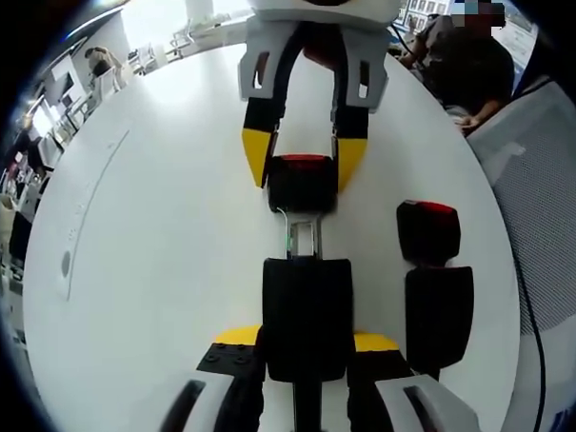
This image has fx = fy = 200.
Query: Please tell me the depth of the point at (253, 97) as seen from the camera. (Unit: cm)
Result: 11.7 cm
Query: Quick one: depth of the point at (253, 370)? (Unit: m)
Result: 0.060 m
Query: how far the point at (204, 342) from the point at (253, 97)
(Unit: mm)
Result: 165 mm
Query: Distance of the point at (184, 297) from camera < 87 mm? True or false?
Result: false
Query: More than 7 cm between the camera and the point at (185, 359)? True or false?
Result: true
